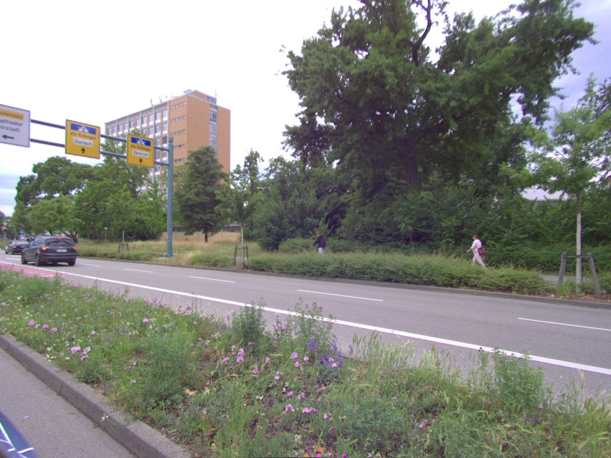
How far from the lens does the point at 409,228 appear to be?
63.5ft

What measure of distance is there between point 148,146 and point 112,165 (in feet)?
101

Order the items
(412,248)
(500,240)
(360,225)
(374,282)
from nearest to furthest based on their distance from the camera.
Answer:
(374,282) → (500,240) → (412,248) → (360,225)

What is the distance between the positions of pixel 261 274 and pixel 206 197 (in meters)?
25.7

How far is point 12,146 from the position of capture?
17.3m

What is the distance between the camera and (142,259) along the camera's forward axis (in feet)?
81.4

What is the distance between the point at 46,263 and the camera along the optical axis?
63.9 ft

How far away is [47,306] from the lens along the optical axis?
684 centimetres

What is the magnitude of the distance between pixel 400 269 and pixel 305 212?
64.4ft

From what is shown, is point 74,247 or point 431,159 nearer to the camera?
point 74,247

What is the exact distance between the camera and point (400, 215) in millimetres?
20136

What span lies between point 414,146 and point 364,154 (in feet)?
11.6

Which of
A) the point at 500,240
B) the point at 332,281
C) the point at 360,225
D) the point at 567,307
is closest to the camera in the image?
the point at 567,307

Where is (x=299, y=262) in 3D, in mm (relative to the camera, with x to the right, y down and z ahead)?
(-244, 1356, 15883)

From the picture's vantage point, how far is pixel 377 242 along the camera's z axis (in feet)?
71.0

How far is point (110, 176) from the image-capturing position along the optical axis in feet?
164

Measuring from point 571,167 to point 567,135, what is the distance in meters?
0.86

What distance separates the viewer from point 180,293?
10.3 metres

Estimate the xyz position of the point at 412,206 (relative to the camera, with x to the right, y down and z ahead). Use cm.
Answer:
(546, -112, 1951)

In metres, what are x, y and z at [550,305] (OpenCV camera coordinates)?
(5.92, 1.80, 9.37)

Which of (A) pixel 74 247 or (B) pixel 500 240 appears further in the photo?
(A) pixel 74 247

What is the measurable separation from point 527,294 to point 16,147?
2144 centimetres

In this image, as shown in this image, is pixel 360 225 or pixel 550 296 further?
pixel 360 225
